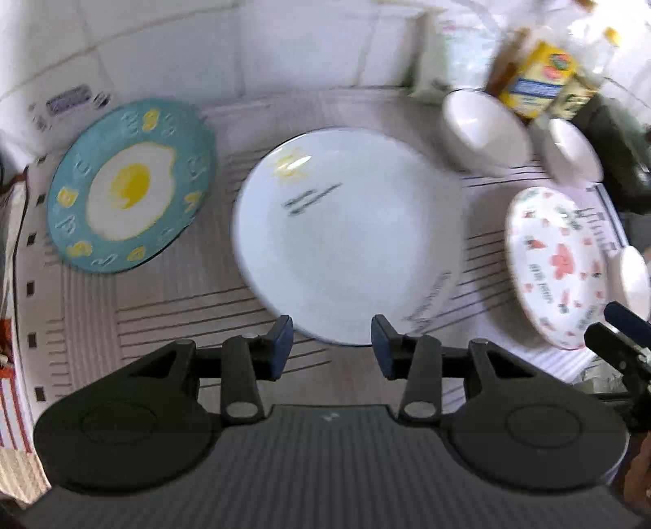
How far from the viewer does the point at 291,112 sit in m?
0.312

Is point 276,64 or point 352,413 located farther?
point 276,64

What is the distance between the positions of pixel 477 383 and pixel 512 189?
1.082ft

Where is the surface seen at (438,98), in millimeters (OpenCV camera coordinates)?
(149, -214, 351)

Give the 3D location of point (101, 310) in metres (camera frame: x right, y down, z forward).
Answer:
(-0.195, 0.046, 0.207)

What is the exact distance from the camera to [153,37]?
22.1 cm

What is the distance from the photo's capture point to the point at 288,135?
0.298 m

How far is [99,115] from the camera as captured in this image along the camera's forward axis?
275 mm

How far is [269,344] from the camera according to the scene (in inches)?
3.91

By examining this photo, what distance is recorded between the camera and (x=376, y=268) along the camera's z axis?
243 millimetres

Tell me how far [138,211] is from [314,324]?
196 millimetres

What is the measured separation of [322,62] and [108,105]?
0.278 m

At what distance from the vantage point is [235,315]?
22.5cm

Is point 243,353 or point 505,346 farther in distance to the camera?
point 505,346

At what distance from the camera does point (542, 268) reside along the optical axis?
0.281 meters

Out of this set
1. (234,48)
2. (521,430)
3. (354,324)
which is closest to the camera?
(521,430)

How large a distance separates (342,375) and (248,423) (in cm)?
17.1

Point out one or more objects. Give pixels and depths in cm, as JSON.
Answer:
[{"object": "teal fried-egg plate", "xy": [130, 185], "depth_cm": 25.5}, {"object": "white sun plate", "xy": [350, 232], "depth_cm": 24.9}, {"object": "striped mat", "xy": [171, 309], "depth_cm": 21.9}, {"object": "pink-patterned plate", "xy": [555, 265], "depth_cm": 28.6}]
